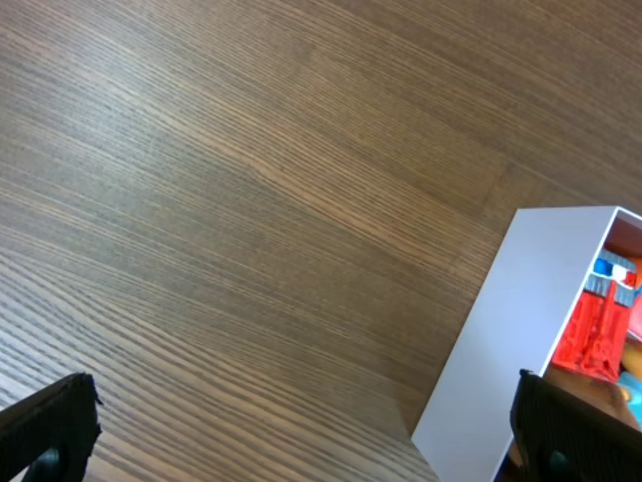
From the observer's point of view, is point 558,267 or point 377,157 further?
point 377,157

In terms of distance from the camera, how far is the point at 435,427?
12.04 inches

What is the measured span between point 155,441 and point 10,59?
0.271m

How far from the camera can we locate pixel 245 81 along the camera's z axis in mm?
294

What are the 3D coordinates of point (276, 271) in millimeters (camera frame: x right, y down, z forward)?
(-31, 21, 303)

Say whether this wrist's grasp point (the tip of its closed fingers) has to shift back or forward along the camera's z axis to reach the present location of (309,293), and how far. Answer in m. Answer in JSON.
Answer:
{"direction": "forward", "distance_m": 0.212}

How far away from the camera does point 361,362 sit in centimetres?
31.5

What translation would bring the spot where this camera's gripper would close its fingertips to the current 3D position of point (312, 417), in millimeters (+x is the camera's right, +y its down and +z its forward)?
(-2, 93, 216)

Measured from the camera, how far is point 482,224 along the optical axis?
324 millimetres

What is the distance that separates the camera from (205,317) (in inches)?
11.68

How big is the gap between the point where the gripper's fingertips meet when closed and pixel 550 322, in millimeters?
201

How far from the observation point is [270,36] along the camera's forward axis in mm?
295

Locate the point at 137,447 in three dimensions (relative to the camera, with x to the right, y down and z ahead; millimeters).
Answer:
(-127, 143, 294)

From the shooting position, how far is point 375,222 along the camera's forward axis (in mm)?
312

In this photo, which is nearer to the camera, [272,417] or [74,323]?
[74,323]

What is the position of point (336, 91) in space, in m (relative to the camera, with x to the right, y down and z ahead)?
(0.010, -0.104, 0.304)

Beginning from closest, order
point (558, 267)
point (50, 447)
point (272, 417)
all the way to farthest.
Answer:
point (50, 447)
point (558, 267)
point (272, 417)

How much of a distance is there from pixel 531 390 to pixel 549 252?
0.673 feet

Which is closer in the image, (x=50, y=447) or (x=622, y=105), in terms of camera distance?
(x=50, y=447)

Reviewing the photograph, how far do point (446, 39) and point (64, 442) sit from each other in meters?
0.327

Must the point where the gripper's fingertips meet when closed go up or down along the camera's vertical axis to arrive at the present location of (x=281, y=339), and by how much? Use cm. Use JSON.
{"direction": "down", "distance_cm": 3.5}

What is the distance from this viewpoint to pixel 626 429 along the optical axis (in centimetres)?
7.0

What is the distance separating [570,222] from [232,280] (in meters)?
0.217

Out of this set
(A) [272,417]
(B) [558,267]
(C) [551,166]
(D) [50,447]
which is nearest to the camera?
(D) [50,447]

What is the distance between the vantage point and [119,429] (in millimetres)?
292

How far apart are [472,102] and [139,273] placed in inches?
10.43
